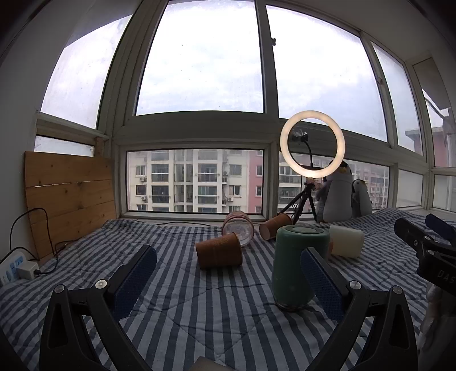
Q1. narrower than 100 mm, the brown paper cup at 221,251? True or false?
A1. true

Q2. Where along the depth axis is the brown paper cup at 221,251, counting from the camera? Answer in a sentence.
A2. Along the camera's viewing axis, the brown paper cup at 221,251 is 323 mm out.

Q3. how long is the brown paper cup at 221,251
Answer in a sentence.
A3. End to end, the brown paper cup at 221,251 spans about 84 mm.

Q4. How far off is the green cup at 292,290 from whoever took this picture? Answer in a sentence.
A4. The green cup at 292,290 lies at roughly 196 mm from the camera.

